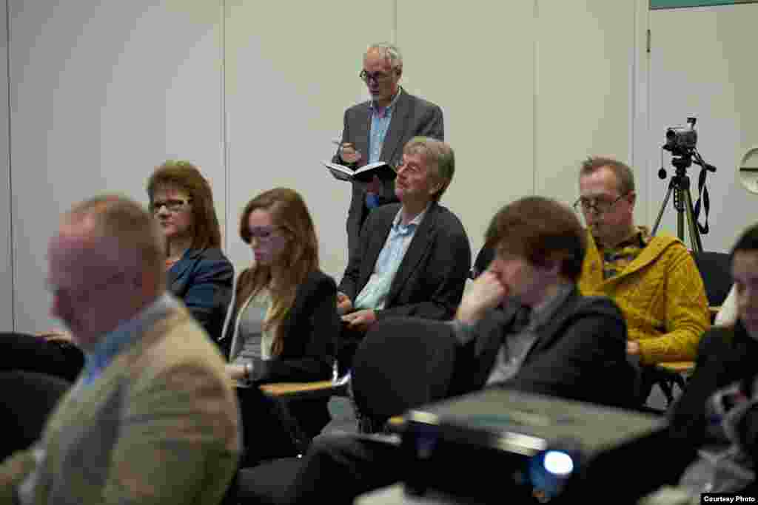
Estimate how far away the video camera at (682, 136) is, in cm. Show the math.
Endpoints: (688, 117), (688, 154)
Physical size ≈ 18.6 cm
Apparent size = 154 - 117 = 37 px
Focal length ≈ 940 px
Distance from the camera = focal length · physical size / apparent size = 940 · 18.6 / 37 = 472.5 cm
